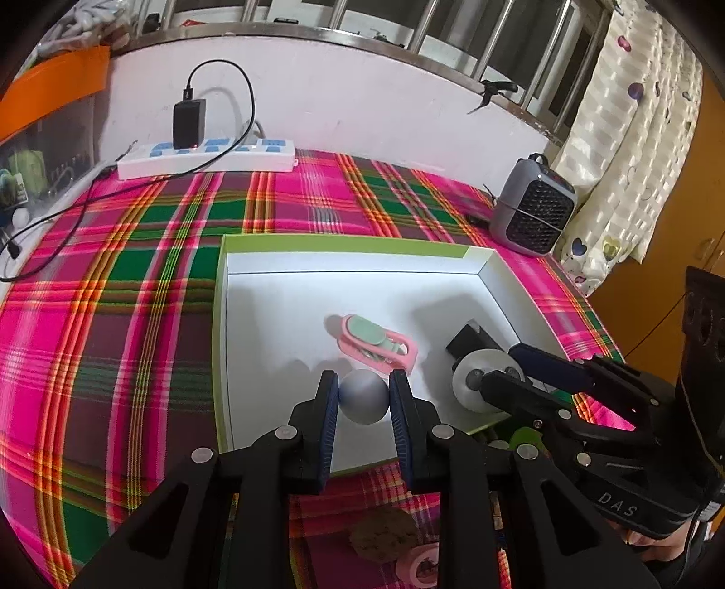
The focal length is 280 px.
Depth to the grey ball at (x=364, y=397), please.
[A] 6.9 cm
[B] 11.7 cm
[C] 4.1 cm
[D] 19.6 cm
[B]
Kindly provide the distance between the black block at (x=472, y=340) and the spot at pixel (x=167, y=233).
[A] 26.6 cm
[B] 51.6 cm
[A]
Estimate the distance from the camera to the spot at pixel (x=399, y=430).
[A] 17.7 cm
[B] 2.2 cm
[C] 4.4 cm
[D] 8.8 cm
[D]
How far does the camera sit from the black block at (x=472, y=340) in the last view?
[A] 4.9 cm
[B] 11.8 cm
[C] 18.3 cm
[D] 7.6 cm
[C]
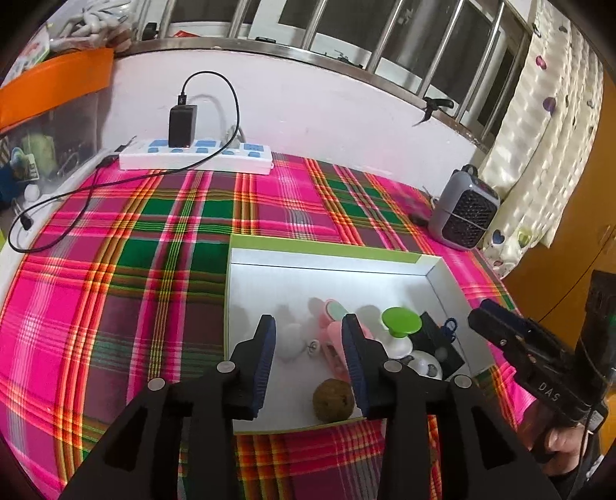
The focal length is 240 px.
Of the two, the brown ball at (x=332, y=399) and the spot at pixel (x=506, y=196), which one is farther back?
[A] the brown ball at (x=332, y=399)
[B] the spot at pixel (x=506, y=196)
[B]
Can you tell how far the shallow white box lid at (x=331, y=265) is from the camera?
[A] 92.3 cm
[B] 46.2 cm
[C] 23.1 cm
[C]
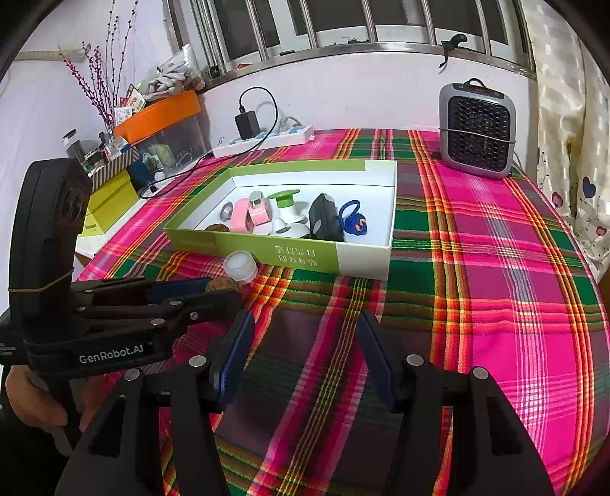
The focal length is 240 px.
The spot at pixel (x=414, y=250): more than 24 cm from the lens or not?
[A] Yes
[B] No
[B]
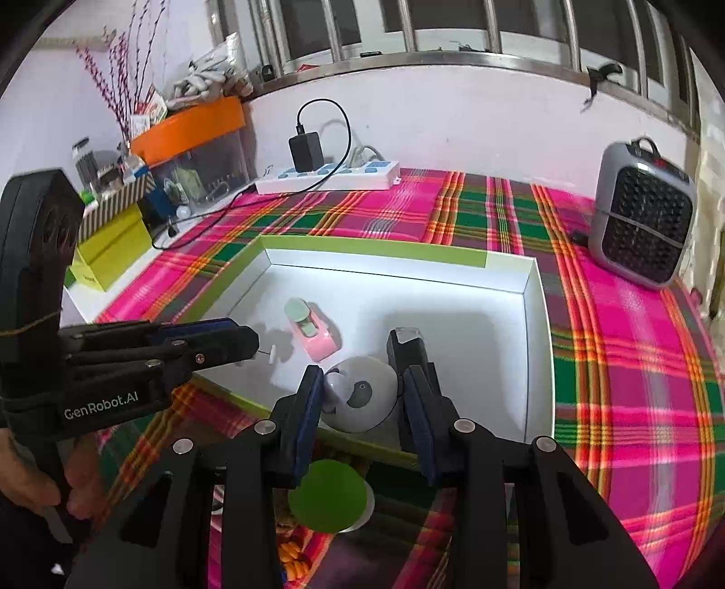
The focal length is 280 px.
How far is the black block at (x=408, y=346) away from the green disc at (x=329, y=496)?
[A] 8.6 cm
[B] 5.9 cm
[A]
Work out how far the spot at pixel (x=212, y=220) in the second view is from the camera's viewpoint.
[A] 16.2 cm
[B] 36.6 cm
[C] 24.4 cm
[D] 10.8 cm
[C]
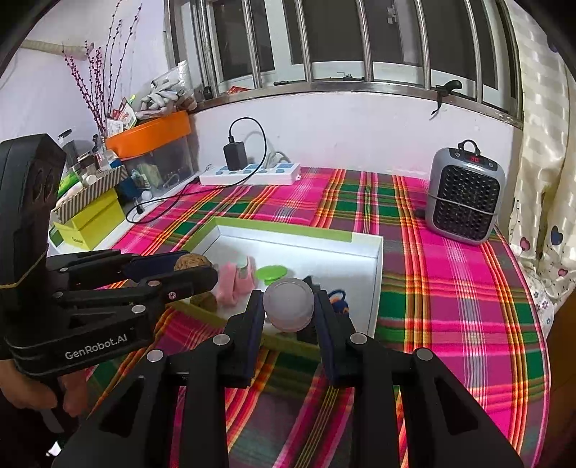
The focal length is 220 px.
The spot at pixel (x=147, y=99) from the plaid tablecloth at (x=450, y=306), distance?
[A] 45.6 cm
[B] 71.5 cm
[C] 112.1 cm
[B]
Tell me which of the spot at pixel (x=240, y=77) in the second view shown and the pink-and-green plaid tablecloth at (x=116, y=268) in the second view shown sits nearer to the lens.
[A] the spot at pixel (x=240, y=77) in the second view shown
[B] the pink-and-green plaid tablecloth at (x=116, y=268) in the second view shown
[B]
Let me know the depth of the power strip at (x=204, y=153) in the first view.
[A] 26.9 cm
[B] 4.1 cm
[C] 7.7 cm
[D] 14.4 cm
[A]
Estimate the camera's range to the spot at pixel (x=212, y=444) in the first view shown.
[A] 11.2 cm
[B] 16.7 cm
[A]
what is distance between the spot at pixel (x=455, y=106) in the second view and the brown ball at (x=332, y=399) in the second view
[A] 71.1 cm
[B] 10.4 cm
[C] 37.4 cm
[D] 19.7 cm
[A]
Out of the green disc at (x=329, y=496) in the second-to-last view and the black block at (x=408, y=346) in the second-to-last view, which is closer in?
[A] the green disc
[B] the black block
[A]
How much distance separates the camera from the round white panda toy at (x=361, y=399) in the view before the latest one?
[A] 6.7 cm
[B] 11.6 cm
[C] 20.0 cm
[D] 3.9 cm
[B]
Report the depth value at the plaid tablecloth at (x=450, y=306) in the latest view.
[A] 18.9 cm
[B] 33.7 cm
[A]
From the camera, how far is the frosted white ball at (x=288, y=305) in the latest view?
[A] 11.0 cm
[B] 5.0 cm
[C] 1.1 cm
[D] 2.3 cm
[A]
